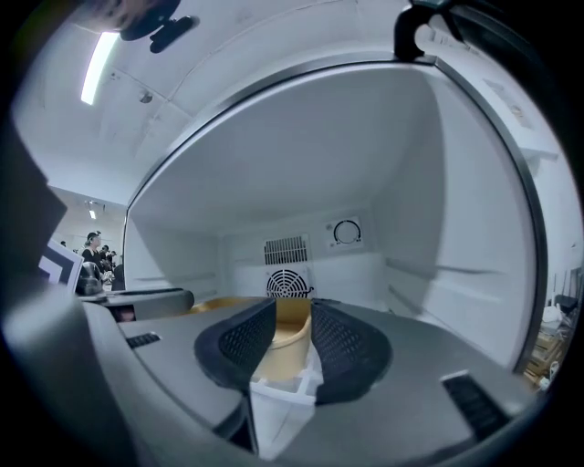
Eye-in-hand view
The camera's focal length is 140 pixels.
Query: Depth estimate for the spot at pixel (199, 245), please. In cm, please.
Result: Roughly 26.6 cm.
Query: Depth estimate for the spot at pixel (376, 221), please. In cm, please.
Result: Roughly 20.6 cm.
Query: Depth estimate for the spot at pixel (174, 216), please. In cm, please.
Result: Roughly 17.2 cm.
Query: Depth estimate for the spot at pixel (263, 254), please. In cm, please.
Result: Roughly 28.0 cm.
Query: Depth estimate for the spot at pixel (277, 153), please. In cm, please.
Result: Roughly 10.0 cm.
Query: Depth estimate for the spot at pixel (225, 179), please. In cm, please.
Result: Roughly 12.2 cm.
